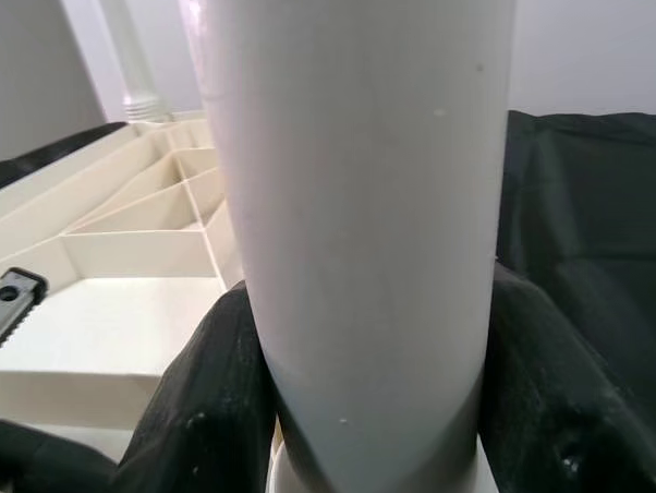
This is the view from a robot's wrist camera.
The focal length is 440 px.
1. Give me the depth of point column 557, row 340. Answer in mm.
60
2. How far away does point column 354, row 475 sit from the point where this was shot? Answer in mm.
66
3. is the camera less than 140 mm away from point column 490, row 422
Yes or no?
yes
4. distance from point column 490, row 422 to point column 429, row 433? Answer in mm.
12
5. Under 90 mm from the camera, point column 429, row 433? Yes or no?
yes
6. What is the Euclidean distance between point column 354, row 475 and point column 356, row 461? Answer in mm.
3
